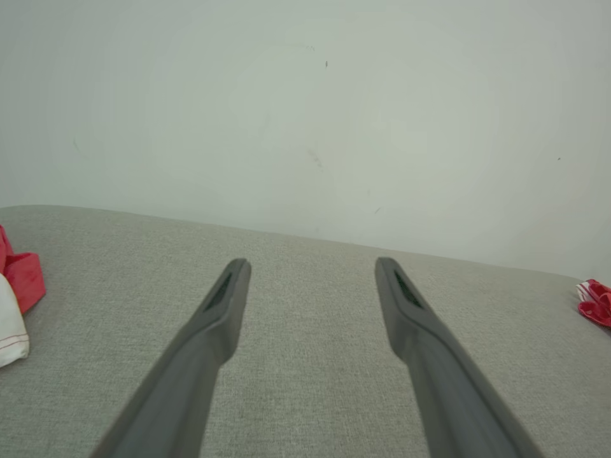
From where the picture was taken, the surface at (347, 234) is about 0.688 m away.
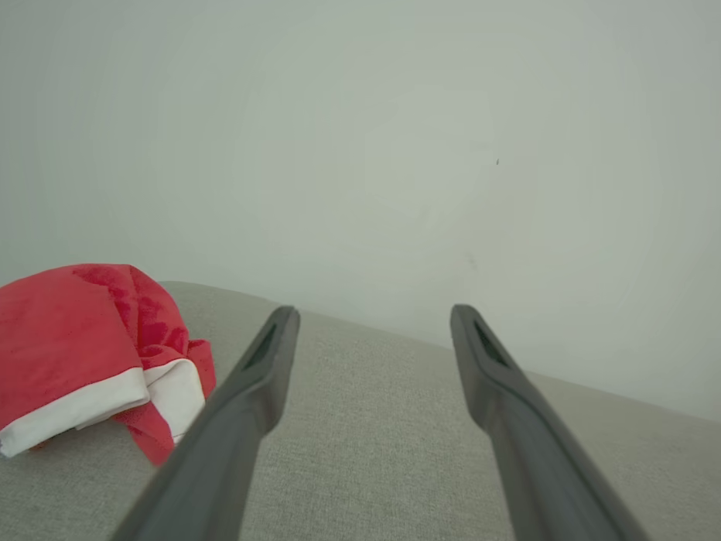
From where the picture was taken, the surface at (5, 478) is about 0.204 m away.
